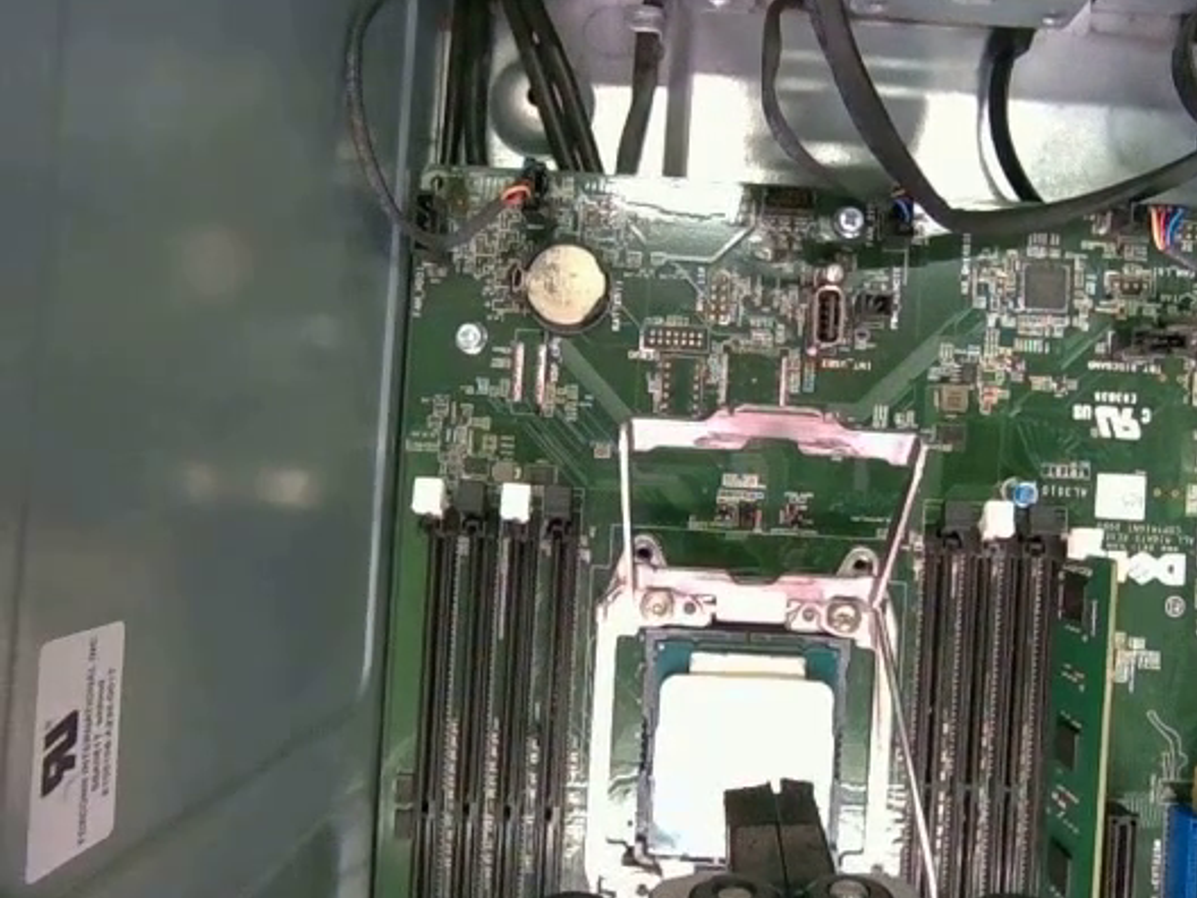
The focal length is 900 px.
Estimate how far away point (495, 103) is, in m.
0.246
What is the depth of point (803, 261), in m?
0.231
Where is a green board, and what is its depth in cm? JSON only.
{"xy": [989, 352], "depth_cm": 23.1}
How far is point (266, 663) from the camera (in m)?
0.168
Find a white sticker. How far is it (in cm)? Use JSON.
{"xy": [78, 688], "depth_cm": 11.5}
